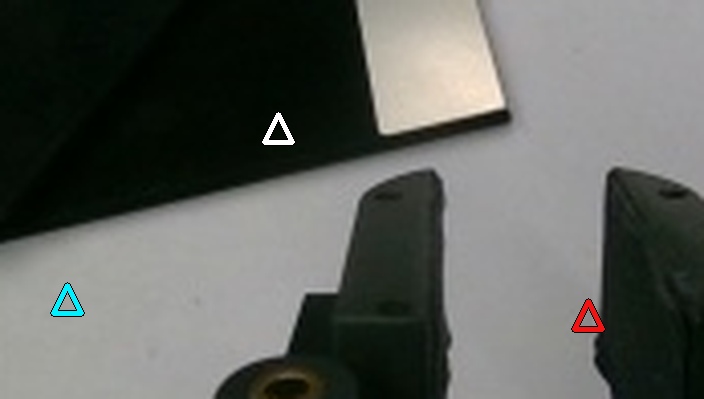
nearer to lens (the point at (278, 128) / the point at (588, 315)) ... point at (588, 315)
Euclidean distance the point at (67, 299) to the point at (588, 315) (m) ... 0.111
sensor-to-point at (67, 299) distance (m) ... 0.199
